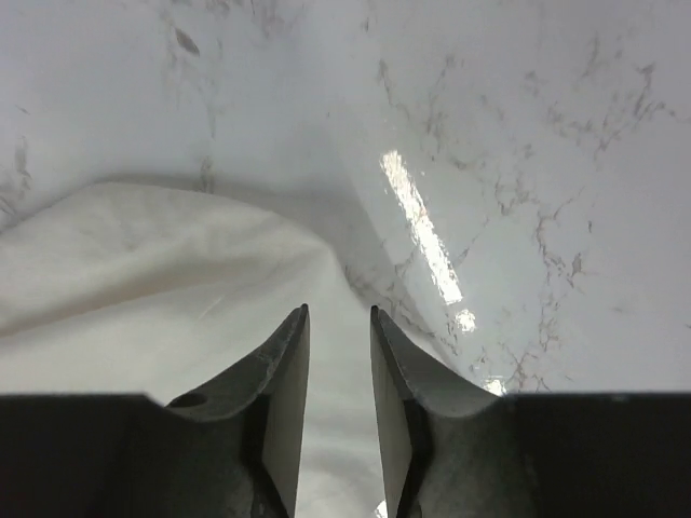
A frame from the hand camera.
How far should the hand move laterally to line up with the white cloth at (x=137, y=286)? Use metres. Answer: Left 0.105 m.
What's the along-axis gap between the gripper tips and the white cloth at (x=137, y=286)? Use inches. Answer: 2.0 in.
